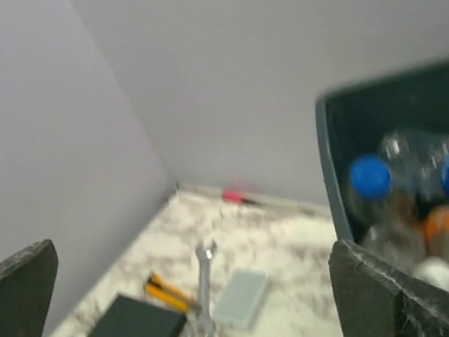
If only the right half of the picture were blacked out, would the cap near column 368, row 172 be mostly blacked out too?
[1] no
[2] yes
2
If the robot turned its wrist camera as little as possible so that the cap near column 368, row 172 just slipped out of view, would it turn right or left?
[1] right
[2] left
2
